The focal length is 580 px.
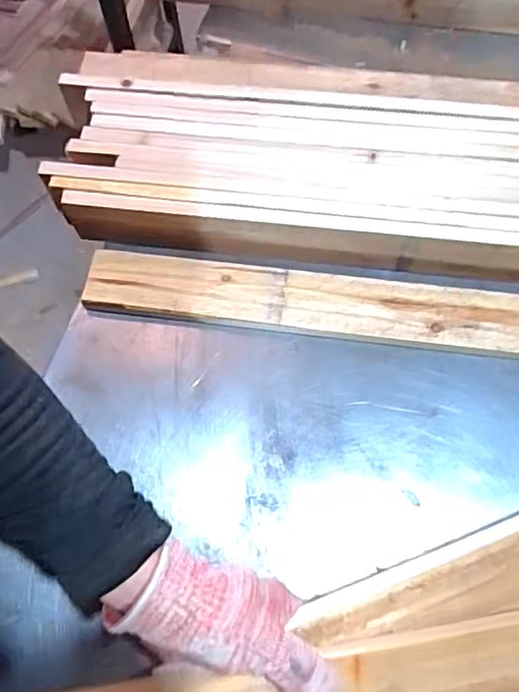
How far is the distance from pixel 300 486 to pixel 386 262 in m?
0.225

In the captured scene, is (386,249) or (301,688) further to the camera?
(386,249)

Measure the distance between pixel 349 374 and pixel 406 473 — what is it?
9.9 centimetres

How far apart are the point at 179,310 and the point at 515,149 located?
34.2 cm

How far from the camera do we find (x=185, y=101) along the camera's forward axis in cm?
58.1

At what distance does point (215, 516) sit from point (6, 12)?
1775 mm

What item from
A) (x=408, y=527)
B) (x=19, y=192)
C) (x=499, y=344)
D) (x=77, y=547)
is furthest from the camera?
(x=19, y=192)

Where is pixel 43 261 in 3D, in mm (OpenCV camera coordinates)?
(-544, -211, 1460)

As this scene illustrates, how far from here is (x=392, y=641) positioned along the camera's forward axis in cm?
36.0

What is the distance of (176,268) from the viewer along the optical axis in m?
0.562

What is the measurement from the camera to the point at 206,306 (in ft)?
1.772

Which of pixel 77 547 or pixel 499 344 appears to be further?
pixel 499 344

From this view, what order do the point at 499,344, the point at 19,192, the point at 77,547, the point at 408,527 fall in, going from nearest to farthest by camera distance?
the point at 77,547 → the point at 408,527 → the point at 499,344 → the point at 19,192

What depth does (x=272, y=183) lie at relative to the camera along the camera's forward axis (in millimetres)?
541

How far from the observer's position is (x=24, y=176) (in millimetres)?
1531

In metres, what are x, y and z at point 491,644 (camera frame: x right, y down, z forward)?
(0.154, 0.199, 0.373)

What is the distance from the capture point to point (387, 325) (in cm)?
52.8

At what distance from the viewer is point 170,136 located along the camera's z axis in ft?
1.859

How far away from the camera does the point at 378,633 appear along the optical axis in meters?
0.368

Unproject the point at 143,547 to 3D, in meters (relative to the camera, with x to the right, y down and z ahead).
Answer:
(-0.067, 0.116, 0.325)

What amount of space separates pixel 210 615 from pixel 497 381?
13.26 inches

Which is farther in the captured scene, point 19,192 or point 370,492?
point 19,192

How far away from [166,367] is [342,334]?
0.166 meters
